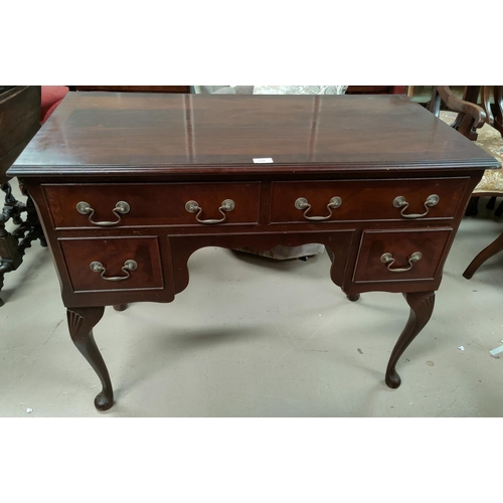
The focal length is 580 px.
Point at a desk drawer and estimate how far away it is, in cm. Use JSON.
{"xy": [152, 204], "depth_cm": 125.7}
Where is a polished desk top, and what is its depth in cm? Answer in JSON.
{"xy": [242, 137], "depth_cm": 135.8}
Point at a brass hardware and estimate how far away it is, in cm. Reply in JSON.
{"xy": [116, 211], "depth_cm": 125.0}
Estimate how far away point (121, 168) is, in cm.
120.6
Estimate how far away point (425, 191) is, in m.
1.308
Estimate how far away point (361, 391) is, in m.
1.670
